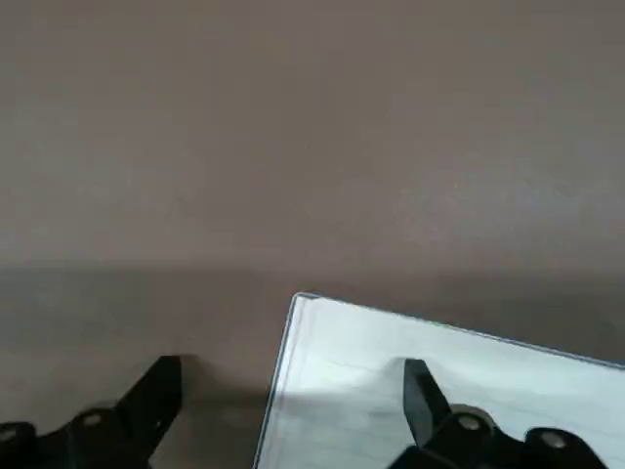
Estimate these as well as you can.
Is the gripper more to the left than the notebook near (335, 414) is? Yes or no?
yes
